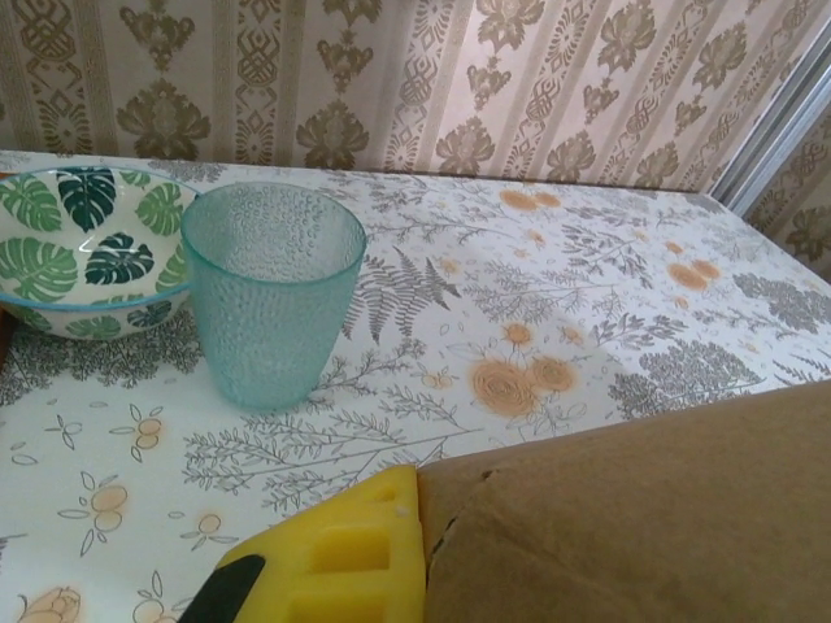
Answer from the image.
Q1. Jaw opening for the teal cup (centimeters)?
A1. The teal cup: about 6.5 cm.

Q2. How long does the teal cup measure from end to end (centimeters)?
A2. It's about 11.0 cm long.

